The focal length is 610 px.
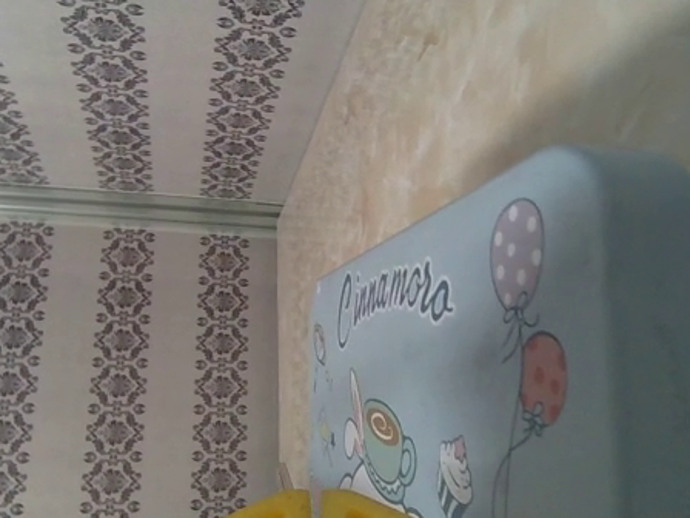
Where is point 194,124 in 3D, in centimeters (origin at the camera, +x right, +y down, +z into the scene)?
(-17.0, -15.1, 68.4)

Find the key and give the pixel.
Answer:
[287,475]

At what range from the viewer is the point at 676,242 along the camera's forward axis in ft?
0.264

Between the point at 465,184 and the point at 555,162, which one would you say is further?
the point at 465,184

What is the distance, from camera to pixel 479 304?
107 millimetres

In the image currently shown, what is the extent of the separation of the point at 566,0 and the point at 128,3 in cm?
41.3

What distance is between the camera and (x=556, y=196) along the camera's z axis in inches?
3.49

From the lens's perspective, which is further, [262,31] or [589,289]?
[262,31]

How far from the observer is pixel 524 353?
9.4 cm

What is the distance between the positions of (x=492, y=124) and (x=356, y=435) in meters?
0.154

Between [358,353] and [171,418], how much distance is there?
2.188ft

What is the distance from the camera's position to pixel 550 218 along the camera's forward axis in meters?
0.089

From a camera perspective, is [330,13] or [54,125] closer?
[330,13]

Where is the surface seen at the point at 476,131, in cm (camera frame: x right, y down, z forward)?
(5.8, -5.6, 27.6)

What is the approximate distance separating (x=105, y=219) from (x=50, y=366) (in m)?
0.211

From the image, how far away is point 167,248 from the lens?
84.6cm

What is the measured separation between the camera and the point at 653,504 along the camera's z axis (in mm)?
74

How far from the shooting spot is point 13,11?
1.684 ft
